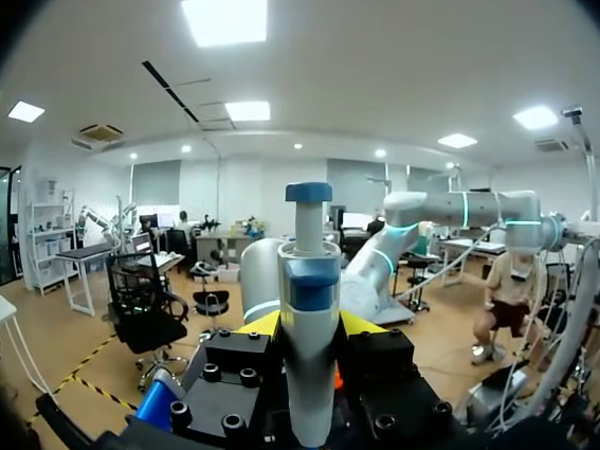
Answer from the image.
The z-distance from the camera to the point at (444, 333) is 1.8 m.
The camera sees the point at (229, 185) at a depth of 5.1 m.
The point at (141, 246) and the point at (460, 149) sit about 5.9 m from each other.
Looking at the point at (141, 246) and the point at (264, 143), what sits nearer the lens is the point at (141, 246).
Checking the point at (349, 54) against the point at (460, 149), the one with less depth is the point at (349, 54).
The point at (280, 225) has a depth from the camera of 5.3 m.
